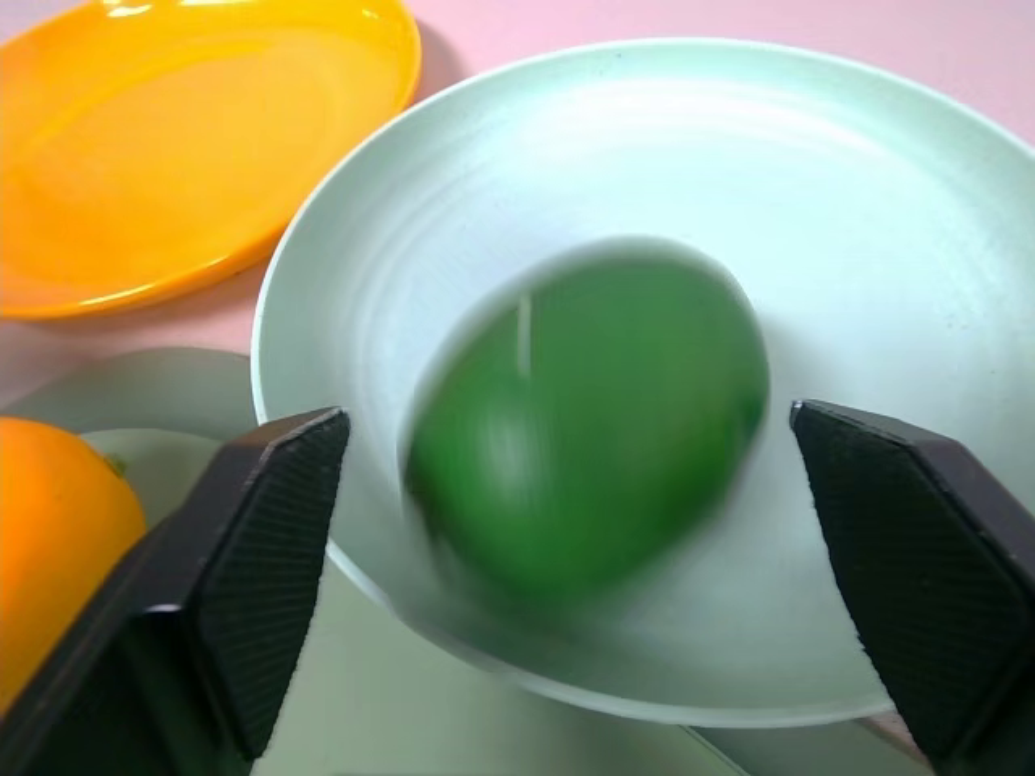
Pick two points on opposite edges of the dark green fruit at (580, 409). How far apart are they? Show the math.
True size ≈ 5.2 cm
Opposite edges: (485, 317), (699, 524)
Apparent size = √((699 − 485)² + (524 − 317)²) = 298 px
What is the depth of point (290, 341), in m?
0.148
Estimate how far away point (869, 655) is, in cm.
8.1
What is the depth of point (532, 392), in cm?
10.1
